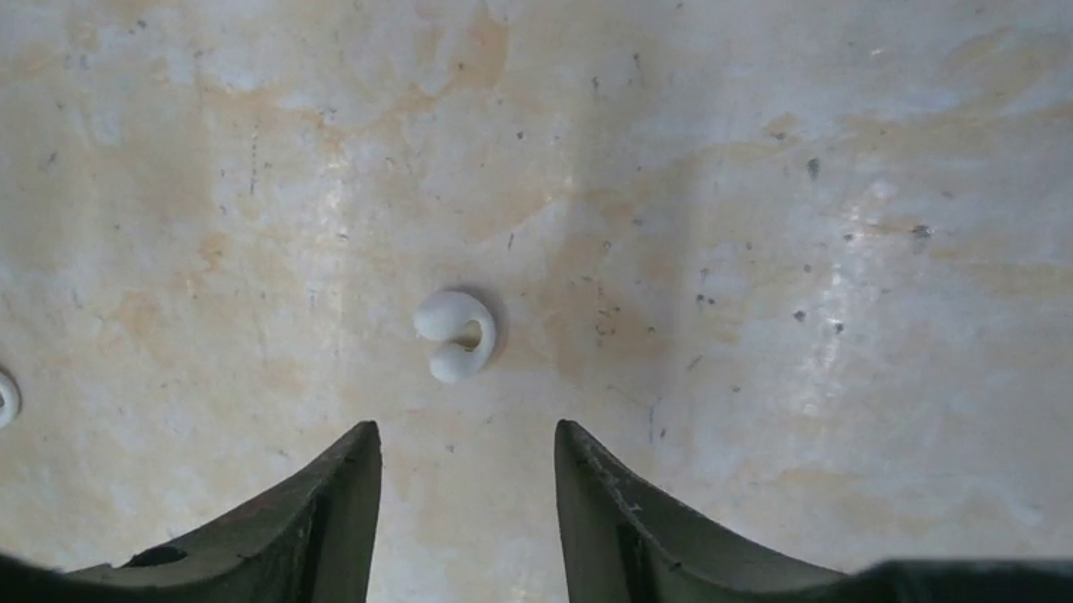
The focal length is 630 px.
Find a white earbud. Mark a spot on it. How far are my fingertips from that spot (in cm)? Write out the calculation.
Where the fingertips would meet: at (468, 434), depth: about 14.9 cm
White earbud: at (447, 310), depth: about 18.3 cm
Forward = object depth - fingertip depth = 18.3 - 14.9 = 3.4 cm
Right of the fingertips: about -0.7 cm
Down from the fingertips: about -3.1 cm
Total distance = sqrt(forward^2 + right^2 + down^2) = sqrt(3.4^2 + (-0.7)^2 + (-3.1)^2) = 4.7 cm
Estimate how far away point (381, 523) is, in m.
0.23
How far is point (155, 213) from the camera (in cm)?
21.7
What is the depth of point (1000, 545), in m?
0.17
